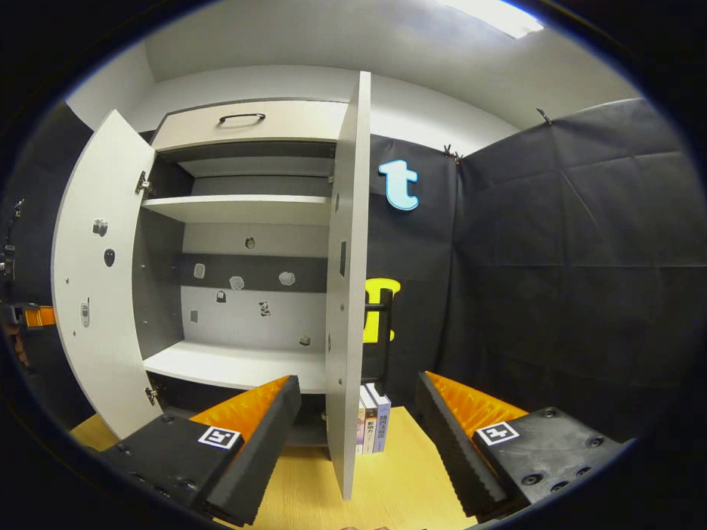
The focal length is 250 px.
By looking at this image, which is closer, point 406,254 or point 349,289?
point 349,289

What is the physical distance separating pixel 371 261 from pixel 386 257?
0.065 m

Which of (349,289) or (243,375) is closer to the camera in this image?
(349,289)

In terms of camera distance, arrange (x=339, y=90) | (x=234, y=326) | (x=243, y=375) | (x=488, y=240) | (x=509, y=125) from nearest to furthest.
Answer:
(x=243, y=375), (x=234, y=326), (x=488, y=240), (x=339, y=90), (x=509, y=125)

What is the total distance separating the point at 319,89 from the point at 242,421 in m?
1.722

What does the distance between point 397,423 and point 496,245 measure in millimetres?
843

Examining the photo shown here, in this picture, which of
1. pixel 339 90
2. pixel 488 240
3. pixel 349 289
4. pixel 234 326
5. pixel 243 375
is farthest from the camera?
pixel 339 90

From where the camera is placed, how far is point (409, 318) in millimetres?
1001

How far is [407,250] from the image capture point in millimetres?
1008

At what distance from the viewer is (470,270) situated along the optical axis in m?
0.957

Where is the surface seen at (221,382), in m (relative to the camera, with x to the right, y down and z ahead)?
(-0.266, 0.265, 0.383)

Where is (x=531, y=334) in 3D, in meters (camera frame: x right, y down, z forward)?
(0.590, 0.258, 0.617)

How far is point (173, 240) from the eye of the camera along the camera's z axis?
21.74 inches

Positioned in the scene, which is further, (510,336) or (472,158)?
(472,158)

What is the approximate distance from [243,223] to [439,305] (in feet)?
2.884

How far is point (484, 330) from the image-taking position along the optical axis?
0.831 meters

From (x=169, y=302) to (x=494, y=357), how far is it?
110.7 centimetres

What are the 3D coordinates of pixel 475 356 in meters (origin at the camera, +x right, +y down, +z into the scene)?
(0.499, 0.421, 0.839)

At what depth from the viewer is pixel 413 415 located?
3.280ft

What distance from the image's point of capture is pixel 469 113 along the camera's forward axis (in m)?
1.378

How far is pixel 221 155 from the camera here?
1.575 ft

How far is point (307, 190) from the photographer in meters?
0.708

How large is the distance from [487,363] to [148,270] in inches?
45.11
